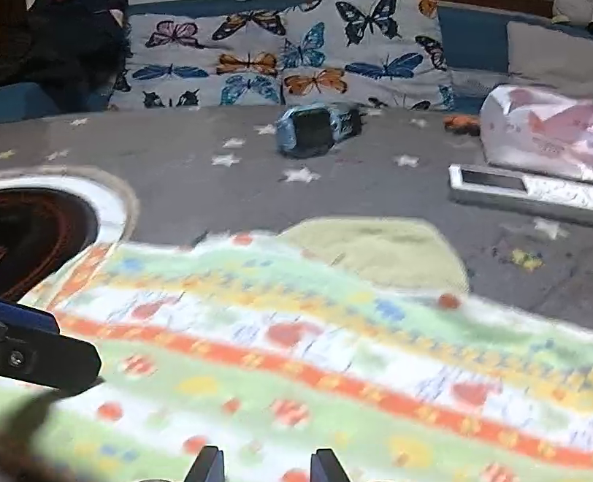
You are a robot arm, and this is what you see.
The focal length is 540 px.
Could you estimate how far the point at x=312, y=304 is from the camera, in centimetres? Leave out the unit.
23.5
From where this photo was taken, how far away is the point at x=434, y=11, in centimetres? Leave out the unit.
180.9
distance from the point at x=120, y=248 to the point at x=138, y=9, in centimetres? Leave out the unit.
196.4
What's the length of the vector from the point at x=312, y=304 to the point at x=263, y=356, in centimetres? Leave out the unit.
3.8
